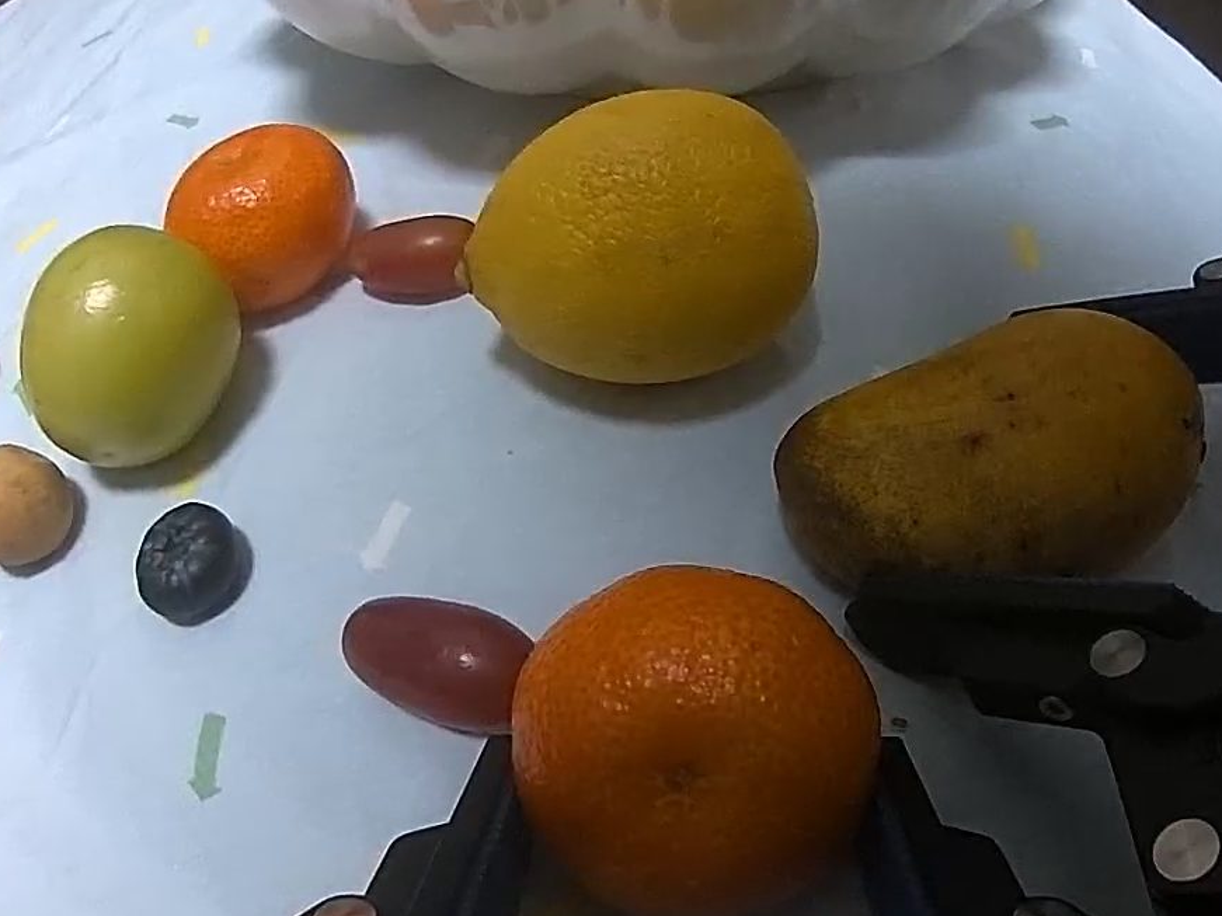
### Ignore everything else; how wide is the lemon?
[A] 6.1 centimetres
[B] 23.1 centimetres
[C] 45.0 centimetres
[D] 11.9 centimetres
[A] 6.1 centimetres

